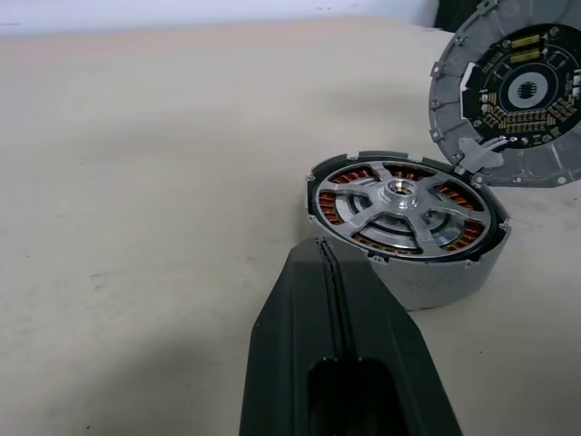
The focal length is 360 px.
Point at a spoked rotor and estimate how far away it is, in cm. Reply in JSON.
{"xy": [399, 204], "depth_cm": 15.4}
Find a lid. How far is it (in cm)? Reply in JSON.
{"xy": [513, 95], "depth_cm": 15.0}
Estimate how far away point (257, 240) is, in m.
0.17
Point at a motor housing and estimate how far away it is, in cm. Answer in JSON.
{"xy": [413, 263], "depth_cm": 13.0}
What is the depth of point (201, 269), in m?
0.15
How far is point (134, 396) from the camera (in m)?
0.11
